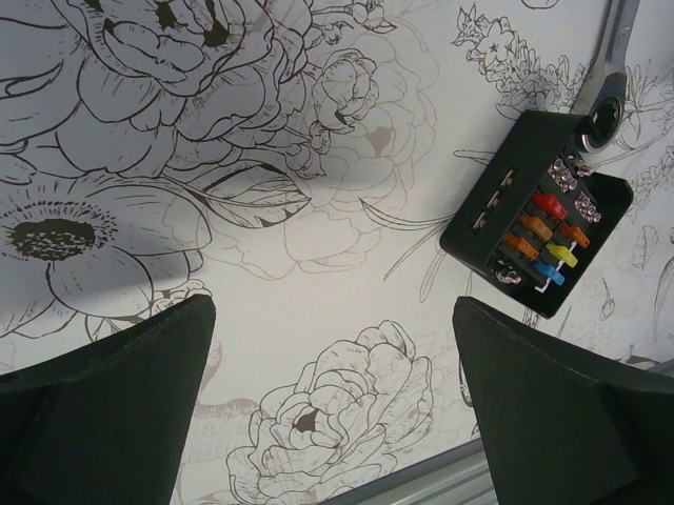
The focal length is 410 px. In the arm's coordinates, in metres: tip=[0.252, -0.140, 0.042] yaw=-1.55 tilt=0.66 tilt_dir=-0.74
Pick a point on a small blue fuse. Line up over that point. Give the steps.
Small blue fuse: pixel (543, 268)
Spot straight below the gripper: (281, 263)
Error right in the picture ≈ 0.142 m
Error up in the picture ≈ -0.024 m
Picture right, in the arm's axes = (cos(yaw), sin(yaw)) = (cos(-1.55), sin(-1.55)) = (0.021, -1.000)
Picture up, in the arm's axes = (-sin(yaw), cos(yaw)) = (1.000, 0.021)
Move = error right · picture right + error up · picture up = 0.142 · (0.021, -1.000) + (-0.024) · (1.000, 0.021) = (-0.021, -0.143) m
Target = tip + move = (0.252, -0.140) + (-0.021, -0.143) = (0.231, -0.283) m
Distance to move = √((-0.021)² + (-0.143)²) = 0.145 m
Lined up before moving (within 0.02 m)? 0.145 ≥ 0.02, so no
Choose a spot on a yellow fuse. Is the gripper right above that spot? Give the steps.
Yellow fuse: pixel (558, 251)
Spot straight below the gripper: (281, 263)
Error right in the picture ≈ 0.149 m
Error up in the picture ≈ -0.014 m, after correcting for the viewing angle (in raw pixels, the point is above the landing spot)
Picture right, in the arm's axes = (cos(yaw), sin(yaw)) = (cos(-1.55), sin(-1.55)) = (0.021, -1.000)
Picture up, in the arm's axes = (-sin(yaw), cos(yaw)) = (1.000, 0.021)
Move = error right · picture right + error up · picture up = 0.149 · (0.021, -1.000) + (-0.014) · (1.000, 0.021) = (-0.011, -0.149) m
Target = tip + move = (0.252, -0.140) + (-0.011, -0.149) = (0.241, -0.289) m
Distance to move = √((-0.011)² + (-0.149)²) = 0.149 m
Lined up (within 0.02 m)? 0.149 ≥ 0.02, so no
